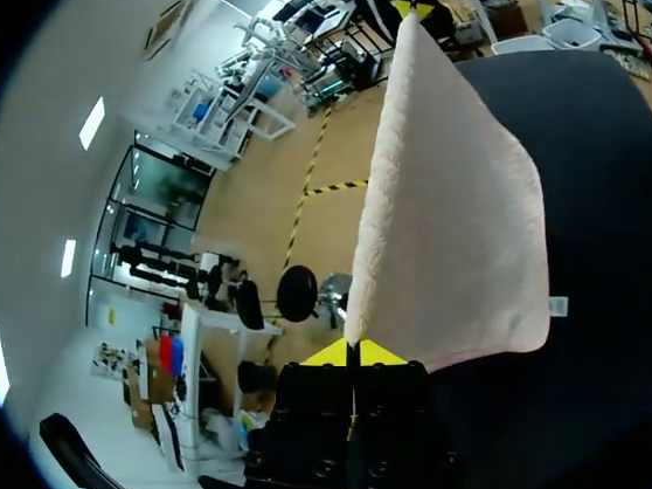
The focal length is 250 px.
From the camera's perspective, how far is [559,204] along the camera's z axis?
268mm

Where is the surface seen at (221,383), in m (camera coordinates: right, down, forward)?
(-1.155, 1.467, 2.190)

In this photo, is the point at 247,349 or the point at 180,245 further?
the point at 180,245

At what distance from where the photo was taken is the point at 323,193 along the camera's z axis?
6.187 feet

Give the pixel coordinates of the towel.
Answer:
(457, 224)

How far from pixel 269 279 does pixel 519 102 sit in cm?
202.8

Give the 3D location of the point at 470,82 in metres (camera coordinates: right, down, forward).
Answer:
(0.348, -0.409, 0.442)

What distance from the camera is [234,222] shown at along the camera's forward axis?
2.923 metres

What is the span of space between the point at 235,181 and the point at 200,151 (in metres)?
0.856

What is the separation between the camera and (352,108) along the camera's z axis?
1.962 meters

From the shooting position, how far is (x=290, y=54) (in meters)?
1.908

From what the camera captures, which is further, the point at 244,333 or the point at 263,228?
the point at 263,228

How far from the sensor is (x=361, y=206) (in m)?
1.582

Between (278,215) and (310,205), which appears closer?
(310,205)

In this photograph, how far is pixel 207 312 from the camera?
1503mm

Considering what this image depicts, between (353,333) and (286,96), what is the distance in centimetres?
377.0

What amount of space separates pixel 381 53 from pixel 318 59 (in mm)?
652

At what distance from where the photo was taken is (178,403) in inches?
49.24
